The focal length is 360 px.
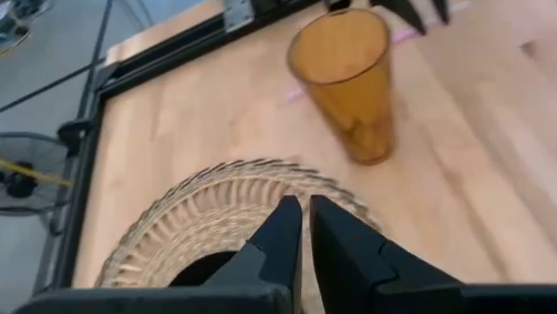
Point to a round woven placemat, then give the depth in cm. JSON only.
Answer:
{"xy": [210, 218], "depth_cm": 44.8}

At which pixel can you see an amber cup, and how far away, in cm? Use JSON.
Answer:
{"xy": [347, 81], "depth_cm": 29.1}

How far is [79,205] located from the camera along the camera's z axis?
544 mm

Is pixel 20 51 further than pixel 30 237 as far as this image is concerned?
Yes

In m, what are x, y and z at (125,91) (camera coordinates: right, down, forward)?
(-0.295, -0.126, 0.679)

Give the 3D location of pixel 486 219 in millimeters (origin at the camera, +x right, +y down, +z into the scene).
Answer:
(191, 57, 334)

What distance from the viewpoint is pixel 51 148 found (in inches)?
57.91

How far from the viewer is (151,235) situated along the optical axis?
46.7cm

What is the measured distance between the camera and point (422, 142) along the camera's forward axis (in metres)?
0.40

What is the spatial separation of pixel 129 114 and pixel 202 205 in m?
0.28

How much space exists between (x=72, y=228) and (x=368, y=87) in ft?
1.53

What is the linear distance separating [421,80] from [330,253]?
41.1 centimetres

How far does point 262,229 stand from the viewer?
0.268 ft

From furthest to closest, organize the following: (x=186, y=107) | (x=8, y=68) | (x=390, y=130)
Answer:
(x=8, y=68) → (x=186, y=107) → (x=390, y=130)

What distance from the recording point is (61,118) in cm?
243.8

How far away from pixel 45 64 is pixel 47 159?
6.347 ft

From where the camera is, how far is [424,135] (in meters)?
0.40

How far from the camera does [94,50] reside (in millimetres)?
2747

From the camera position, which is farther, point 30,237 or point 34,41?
point 34,41
